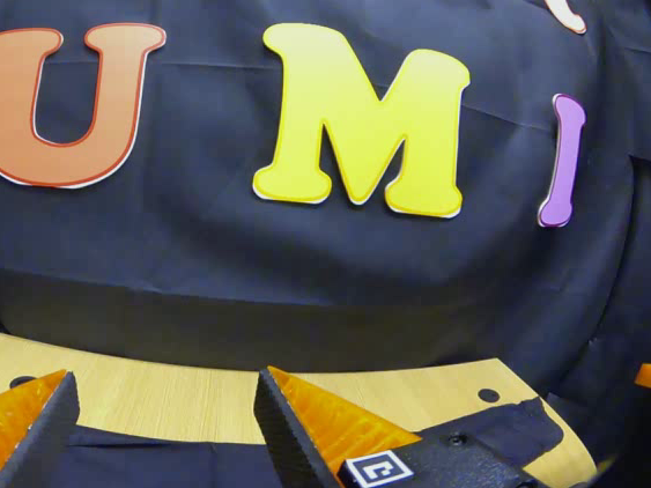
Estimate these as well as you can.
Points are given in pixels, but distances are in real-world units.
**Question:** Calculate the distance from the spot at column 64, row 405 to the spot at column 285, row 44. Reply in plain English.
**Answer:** Between the spot at column 64, row 405 and the spot at column 285, row 44, the distance is 0.550 m.

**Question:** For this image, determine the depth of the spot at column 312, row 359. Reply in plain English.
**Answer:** Relative to the camera, the spot at column 312, row 359 sits at a depth of 0.648 m.

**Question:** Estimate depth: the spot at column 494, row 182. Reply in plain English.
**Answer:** Seen from the camera, the spot at column 494, row 182 lies at a depth of 0.647 m.

